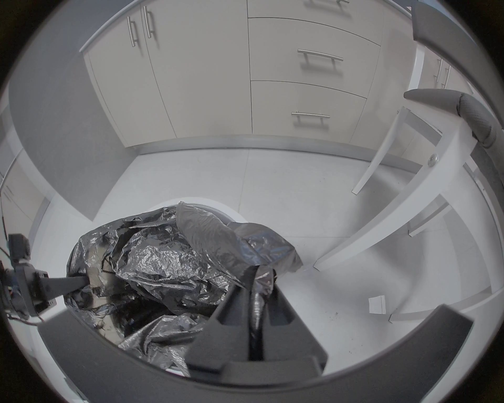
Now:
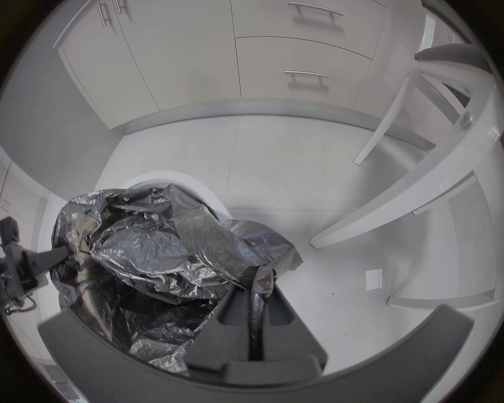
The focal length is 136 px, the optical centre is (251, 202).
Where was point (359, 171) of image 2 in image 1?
[357, 200]
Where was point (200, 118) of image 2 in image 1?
[213, 149]
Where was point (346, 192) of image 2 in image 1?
[346, 220]
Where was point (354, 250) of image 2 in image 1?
[355, 272]
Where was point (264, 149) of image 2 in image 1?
[271, 181]
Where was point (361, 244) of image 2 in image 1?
[361, 267]
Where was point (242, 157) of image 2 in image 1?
[251, 187]
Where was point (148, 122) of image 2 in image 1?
[163, 146]
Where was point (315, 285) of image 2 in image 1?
[319, 305]
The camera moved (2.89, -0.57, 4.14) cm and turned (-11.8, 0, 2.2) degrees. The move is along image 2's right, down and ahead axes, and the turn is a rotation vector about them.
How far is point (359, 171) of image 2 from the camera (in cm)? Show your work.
Match in image 1: (357, 200)
Lens distortion: too large to triangulate
Depth: about 41.8 cm
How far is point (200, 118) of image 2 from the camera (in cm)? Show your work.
Match in image 1: (213, 149)
Lens distortion: too large to triangulate
Depth: about 57.7 cm
